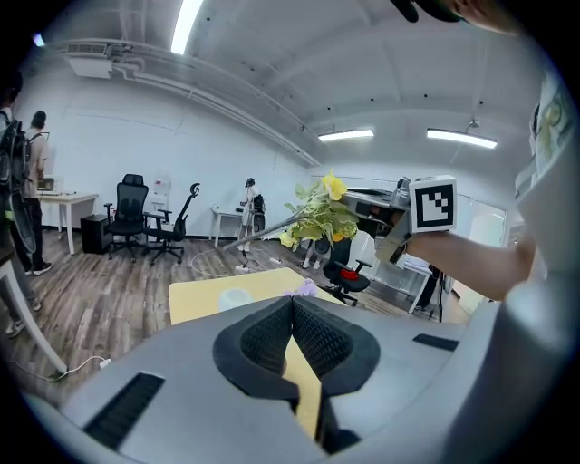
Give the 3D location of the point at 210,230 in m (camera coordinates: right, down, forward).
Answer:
(-2.032, 0.042, 3.159)

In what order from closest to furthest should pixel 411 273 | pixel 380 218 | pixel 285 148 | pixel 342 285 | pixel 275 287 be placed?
pixel 380 218 → pixel 275 287 → pixel 342 285 → pixel 411 273 → pixel 285 148

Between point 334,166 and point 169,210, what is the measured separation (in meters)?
4.834

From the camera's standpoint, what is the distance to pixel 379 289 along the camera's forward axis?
105.07 inches

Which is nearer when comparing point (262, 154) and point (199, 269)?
point (199, 269)

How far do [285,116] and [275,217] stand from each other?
3.101 metres

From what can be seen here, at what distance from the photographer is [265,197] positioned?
407.8cm

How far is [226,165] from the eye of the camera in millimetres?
3055

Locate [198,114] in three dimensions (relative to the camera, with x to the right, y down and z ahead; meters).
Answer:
(-2.130, -2.613, 2.209)

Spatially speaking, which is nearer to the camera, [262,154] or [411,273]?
[411,273]

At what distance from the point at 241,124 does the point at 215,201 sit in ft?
7.153

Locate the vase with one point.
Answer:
[234, 298]

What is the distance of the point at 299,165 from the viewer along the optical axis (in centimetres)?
470.8

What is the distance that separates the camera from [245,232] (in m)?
3.062

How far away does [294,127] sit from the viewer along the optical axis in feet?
12.586

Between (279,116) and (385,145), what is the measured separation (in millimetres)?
3248

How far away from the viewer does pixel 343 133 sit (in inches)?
104.59

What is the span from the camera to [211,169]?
284.1 centimetres
